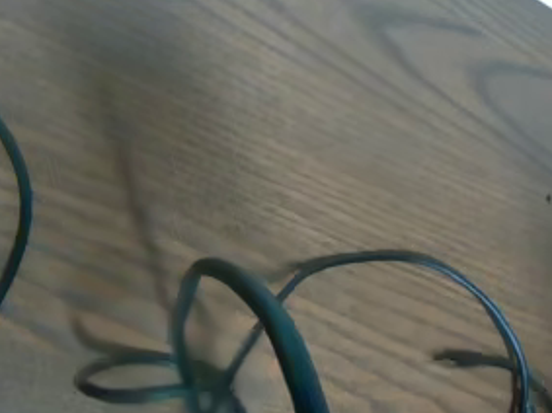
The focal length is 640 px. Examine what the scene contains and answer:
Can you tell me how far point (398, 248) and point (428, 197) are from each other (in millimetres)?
42

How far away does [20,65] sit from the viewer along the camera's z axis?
29.5 cm

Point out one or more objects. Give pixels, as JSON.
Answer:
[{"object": "black cable", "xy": [295, 378]}]

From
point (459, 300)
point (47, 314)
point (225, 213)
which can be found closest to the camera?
point (47, 314)

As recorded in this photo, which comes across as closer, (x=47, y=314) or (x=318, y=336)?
(x=47, y=314)

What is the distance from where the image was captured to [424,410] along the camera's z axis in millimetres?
358

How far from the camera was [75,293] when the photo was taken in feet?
0.931

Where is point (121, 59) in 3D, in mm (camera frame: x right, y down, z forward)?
(-76, -73, 318)

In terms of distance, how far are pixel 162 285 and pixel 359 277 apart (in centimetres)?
11.4

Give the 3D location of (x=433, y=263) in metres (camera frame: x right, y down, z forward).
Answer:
(0.096, 0.035, 0.382)

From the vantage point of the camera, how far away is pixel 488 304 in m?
0.395

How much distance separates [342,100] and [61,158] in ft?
0.547

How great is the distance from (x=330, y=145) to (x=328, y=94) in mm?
32

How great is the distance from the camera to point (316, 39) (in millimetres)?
378

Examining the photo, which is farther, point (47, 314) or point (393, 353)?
point (393, 353)

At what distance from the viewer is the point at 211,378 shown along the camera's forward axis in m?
0.304

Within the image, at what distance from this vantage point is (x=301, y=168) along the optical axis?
354 mm

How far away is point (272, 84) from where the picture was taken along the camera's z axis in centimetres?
35.7
